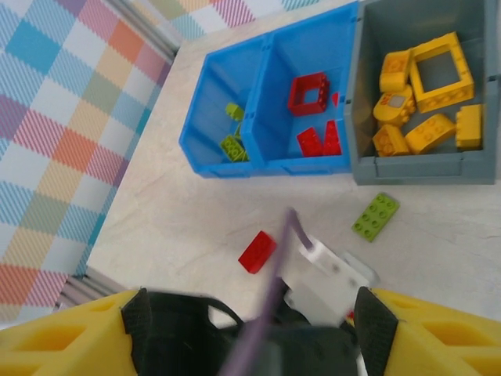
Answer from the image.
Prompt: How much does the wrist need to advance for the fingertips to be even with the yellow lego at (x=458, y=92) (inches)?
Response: 13.8 inches

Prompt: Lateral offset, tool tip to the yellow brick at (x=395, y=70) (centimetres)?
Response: Right: 20.6 centimetres

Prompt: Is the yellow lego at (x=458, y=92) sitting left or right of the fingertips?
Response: Right

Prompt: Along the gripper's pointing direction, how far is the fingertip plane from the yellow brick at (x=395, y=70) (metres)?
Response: 0.393 metres

